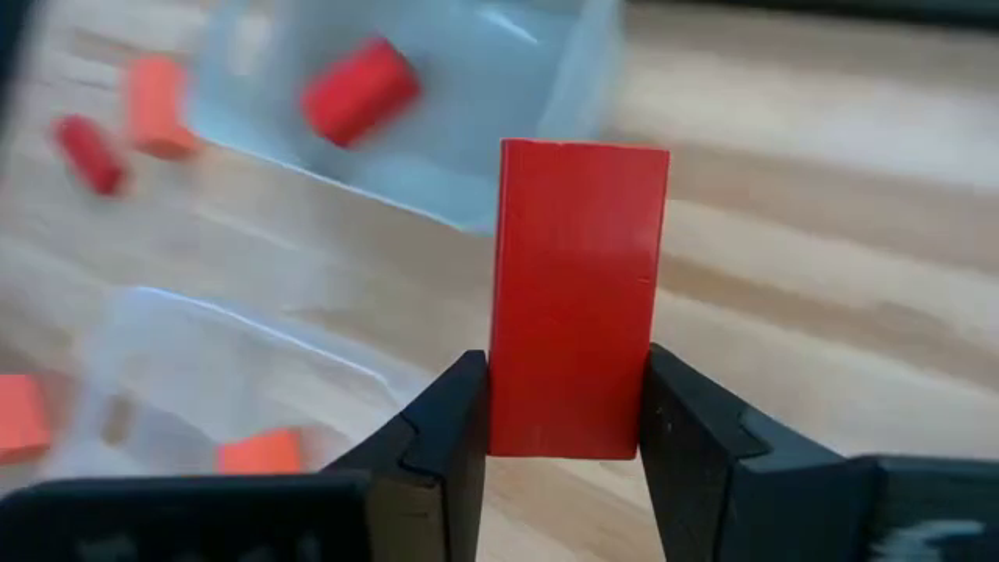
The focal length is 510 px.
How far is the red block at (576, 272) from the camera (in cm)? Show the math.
True size ≈ 6.0 cm
Edges: (564, 456), (586, 143)
Size in the image = √((586 - 564)² + (456 - 143)²) = 314 px
Distance from the camera = focal length · true size / size in the image = 510 · 6.0 / 314 = 9.7 cm
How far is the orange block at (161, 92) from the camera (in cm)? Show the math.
True size ≈ 7.0 cm
Edges: (160, 56), (164, 157)
Size in the image = √((164 - 160)² + (157 - 56)²) = 101 px
Distance from the camera = focal length · true size / size in the image = 510 · 7.0 / 101 = 35.3 cm
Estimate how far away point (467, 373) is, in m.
0.092
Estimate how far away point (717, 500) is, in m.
0.064
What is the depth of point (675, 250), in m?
0.251
